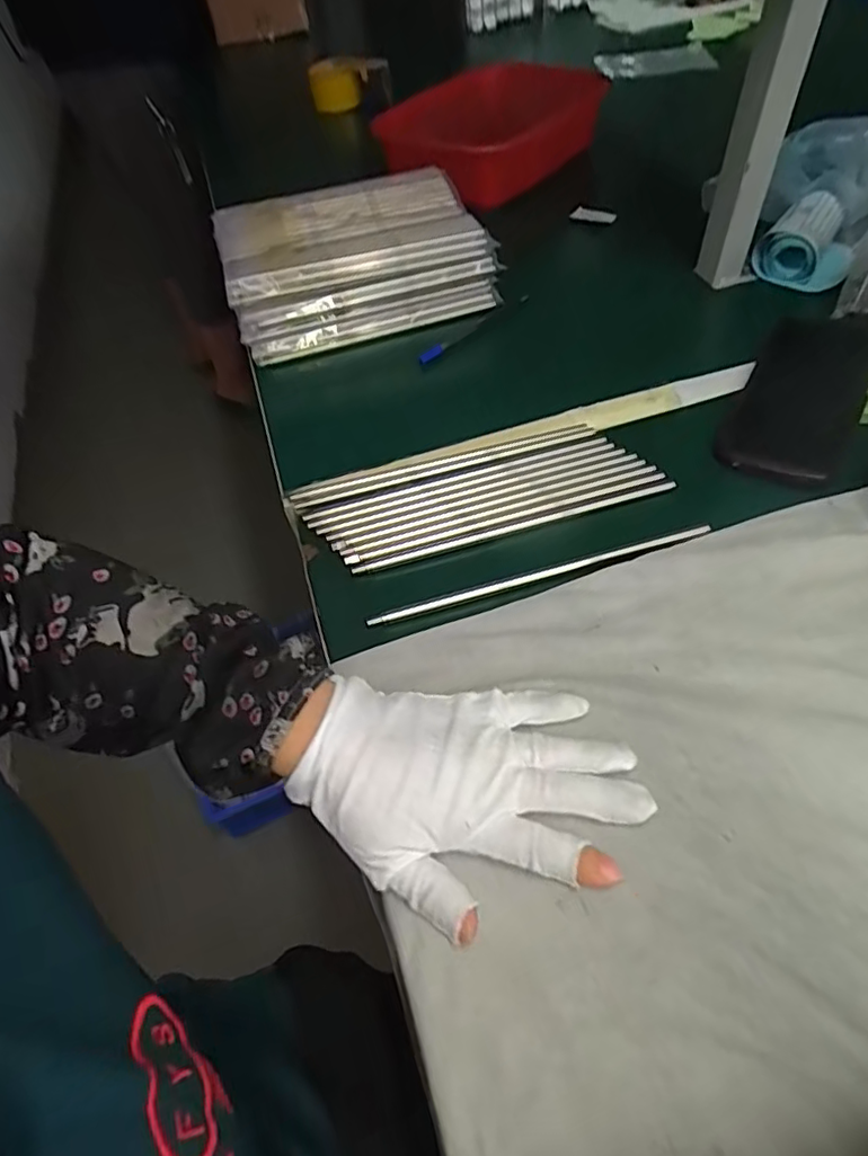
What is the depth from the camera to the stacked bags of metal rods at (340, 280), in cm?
61.9
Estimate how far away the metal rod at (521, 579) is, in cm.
39.9
